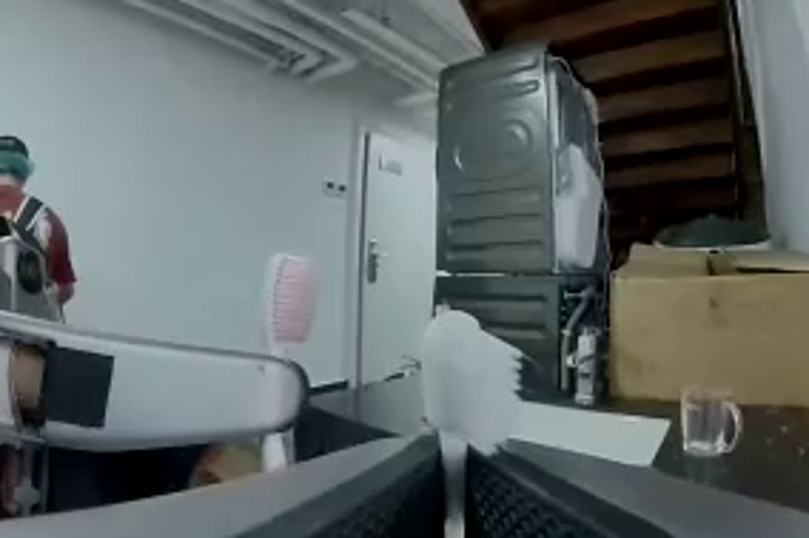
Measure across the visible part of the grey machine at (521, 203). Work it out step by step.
Real size ≈ 108.9 cm
Edges: (521, 49), (521, 351)
Size in the image = 351 - 49 = 302 px
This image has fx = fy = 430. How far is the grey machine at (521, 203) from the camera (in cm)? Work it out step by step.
Distance from the camera = focal length * real size / size in the image = 430 * 108.9 / 302 = 155.1 cm
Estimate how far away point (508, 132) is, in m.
1.533
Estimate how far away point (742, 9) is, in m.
1.975
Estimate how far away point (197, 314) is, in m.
2.308
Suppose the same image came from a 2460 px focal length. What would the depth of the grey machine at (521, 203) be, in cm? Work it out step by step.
Distance from the camera = focal length * real size / size in the image = 2460 * 108.9 / 302 = 887.1 cm
